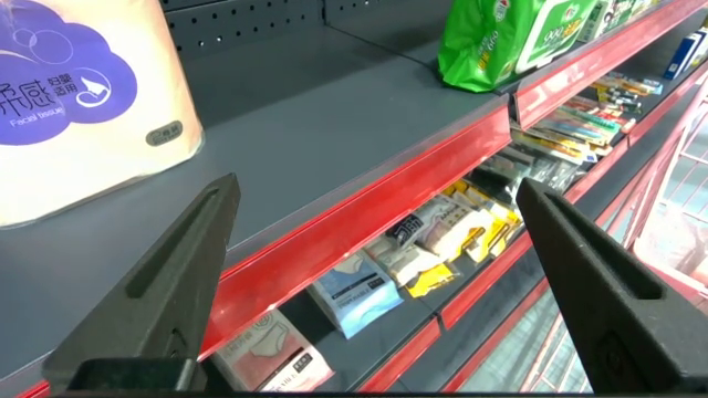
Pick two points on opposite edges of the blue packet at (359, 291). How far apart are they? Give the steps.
Actual size ≈ 12.5 cm
Endpoints: (327, 315), (385, 272)
Apparent size = √((385 - 327)² + (315 - 272)²) = 72 px
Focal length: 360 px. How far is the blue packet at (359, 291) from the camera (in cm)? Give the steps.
Distance = focal length · actual size / apparent size = 360 · 12.5 / 72 = 62.5 cm
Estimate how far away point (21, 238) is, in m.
0.230
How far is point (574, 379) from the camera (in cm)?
100.6
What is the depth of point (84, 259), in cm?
21.7
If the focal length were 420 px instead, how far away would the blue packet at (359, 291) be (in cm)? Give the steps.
Distance = focal length · actual size / apparent size = 420 · 12.5 / 72 = 72.9 cm
